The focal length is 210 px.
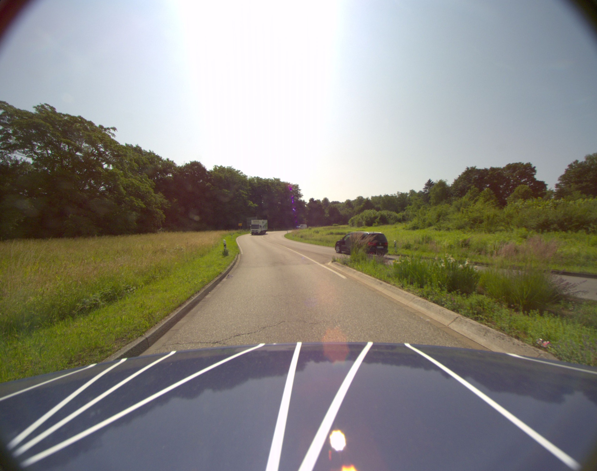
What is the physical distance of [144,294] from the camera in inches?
218

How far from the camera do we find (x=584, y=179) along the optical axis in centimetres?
5814

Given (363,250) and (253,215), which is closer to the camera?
(363,250)

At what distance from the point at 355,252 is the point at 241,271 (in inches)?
203

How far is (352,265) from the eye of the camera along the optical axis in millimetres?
8841

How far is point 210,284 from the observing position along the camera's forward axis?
21.2 feet

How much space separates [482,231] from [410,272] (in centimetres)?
2262

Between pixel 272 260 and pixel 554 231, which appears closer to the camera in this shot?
pixel 272 260

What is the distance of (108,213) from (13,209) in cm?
1264

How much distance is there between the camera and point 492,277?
4.64 metres

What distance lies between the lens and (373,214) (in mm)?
49656

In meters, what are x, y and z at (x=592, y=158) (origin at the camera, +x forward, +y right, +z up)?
(59.82, 83.46, 22.78)

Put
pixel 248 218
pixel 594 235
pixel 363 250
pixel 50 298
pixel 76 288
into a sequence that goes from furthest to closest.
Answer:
pixel 248 218 → pixel 594 235 → pixel 363 250 → pixel 76 288 → pixel 50 298

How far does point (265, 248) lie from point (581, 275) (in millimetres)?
19100

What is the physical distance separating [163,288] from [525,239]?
2082 centimetres

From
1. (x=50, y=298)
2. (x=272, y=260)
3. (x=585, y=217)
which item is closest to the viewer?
(x=50, y=298)

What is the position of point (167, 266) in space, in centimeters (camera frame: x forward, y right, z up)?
(794, -500, -110)

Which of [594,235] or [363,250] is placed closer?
[363,250]

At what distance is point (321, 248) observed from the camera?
2095cm

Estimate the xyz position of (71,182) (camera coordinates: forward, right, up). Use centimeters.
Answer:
(3421, -3724, 901)

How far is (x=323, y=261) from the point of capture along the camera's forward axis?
39.0 feet

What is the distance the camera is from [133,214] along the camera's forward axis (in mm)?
38201

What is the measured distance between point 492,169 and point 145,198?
101m
